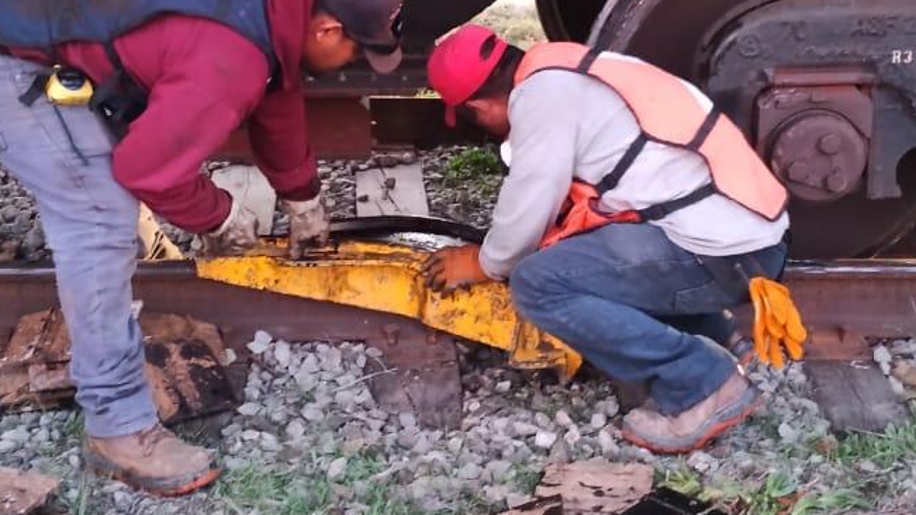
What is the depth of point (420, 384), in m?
3.609
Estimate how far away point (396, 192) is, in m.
4.848
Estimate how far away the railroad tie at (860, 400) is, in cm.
360.2
